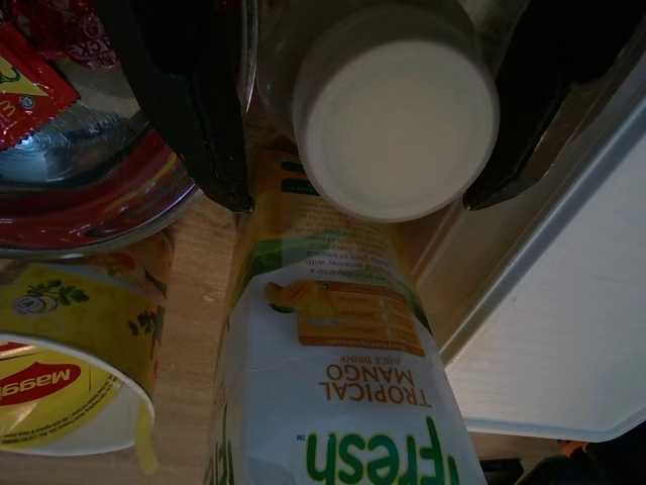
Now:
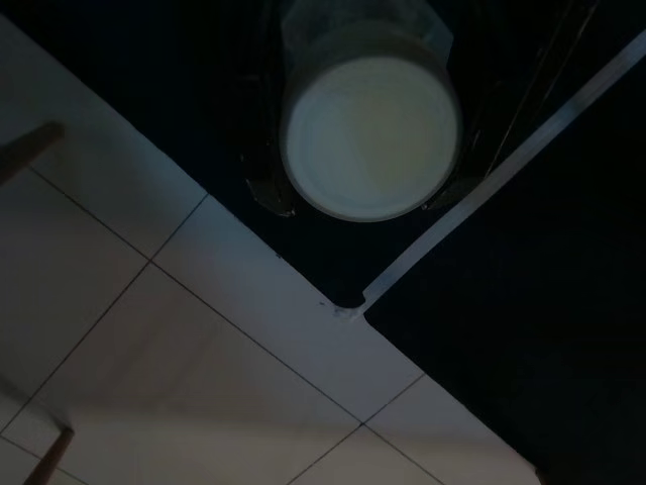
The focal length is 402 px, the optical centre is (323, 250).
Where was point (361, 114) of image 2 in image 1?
moved
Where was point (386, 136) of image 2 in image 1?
moved
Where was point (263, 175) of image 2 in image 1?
on the gripper
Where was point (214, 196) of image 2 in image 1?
out of view
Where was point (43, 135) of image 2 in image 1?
out of view
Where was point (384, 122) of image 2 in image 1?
moved
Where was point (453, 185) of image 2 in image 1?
on the gripper
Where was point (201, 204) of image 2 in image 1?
out of view
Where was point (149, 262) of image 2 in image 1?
out of view
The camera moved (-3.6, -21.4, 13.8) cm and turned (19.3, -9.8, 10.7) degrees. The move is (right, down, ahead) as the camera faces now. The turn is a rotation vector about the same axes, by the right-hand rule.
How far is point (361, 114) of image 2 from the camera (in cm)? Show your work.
Same point in image 1: it moved, so can't triangulate
Depth ≈ 6.9 cm
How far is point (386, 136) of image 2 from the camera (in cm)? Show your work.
Same point in image 1: it moved, so can't triangulate
Depth ≈ 7.2 cm
